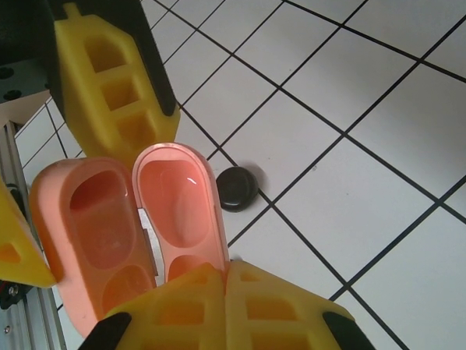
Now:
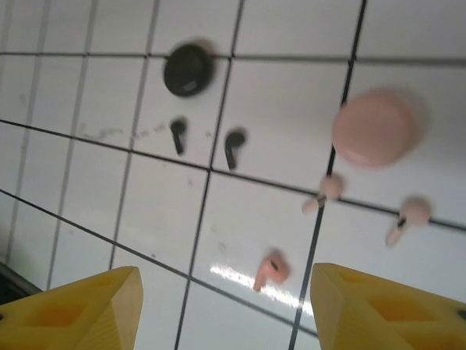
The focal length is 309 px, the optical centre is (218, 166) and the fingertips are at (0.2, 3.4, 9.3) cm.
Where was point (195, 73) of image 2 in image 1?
[243, 194]
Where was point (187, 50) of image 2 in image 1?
[241, 171]
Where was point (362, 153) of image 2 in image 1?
out of view
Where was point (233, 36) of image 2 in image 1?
[283, 190]
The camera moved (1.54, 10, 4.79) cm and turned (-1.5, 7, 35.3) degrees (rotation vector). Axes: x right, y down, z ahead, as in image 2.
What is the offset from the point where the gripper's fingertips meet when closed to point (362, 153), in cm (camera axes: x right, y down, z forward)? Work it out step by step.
Same point in image 1: out of view, so can't triangulate
Estimated depth ≈ 19.6 cm
Right of the camera = (x - centre x) * depth / focal length = (362 - 218) * 19.6 / 309 = 9.1 cm
Down from the camera = (y - centre y) * depth / focal length = (153 - 166) * 19.6 / 309 = -0.8 cm
Offset = (right, down, depth) - fingertips = (9.1, -0.8, 19.6) - (0.2, 3.4, 9.3) = (8.9, -4.2, 10.3) cm
Between the fingers? no
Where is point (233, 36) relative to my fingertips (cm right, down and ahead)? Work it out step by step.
Same point in image 1: (283, 190)
Lens distortion: small
Corrected for the turn = (283, 190) rotated by (1.5, -7, -35.3) degrees = (246, 152)
Parallax in y = 152 - 36 = 116 px
Pixels from centre = 152 - 166 = -14 px
Depth = (focal length * move down - pixels from centre * move ahead) / parallax = (309 * 10 - (-14) * 4.79) / 116 = (3090 - (-67.06)) / 116 = 3157.06 / 116 = 27.2 cm
Right of the camera ≈ 1.3 cm
Down from the camera ≈ -11.6 cm
Offset = (right, down, depth) - fingertips = (1.3, -11.6, 27.2) - (0.2, 3.4, 9.3) = (1.1, -15.0, 17.9) cm
Between the fingers? no
